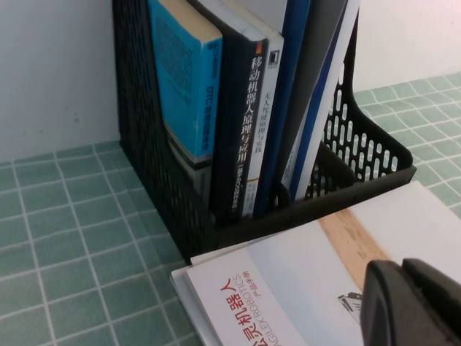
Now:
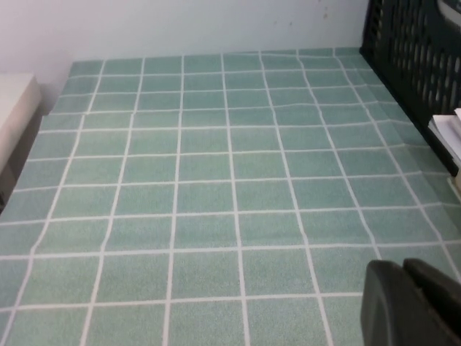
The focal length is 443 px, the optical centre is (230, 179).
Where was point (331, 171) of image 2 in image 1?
[96, 319]
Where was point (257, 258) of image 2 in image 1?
out of view
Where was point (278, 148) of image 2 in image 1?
[40, 301]
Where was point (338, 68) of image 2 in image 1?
[99, 172]
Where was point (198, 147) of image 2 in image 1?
out of view
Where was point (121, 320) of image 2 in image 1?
out of view
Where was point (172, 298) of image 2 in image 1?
out of view
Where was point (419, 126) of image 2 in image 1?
[175, 239]
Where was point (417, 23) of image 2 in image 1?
[157, 149]
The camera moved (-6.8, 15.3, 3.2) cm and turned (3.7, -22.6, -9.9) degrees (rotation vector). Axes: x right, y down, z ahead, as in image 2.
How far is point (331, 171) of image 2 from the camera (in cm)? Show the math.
Same point in image 1: (96, 319)
Lens distortion: small
Without the rotation = (96, 319) rotated by (-3.7, 22.6, 9.9) degrees = (249, 334)
Disparity in y = 334 - 171 = 163 px
Pixels from centre = 334 - 179 = 155 px
Depth = (focal length * move down - pixels from centre * move ahead) / disparity = (443 * 15.3 - 155 * 3.2) / 163 = (6777.9 - 496) / 163 = 6281.9 / 163 = 38.5 cm
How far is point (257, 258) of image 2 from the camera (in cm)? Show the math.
Same point in image 1: out of view, so can't triangulate
Depth: about 31.5 cm
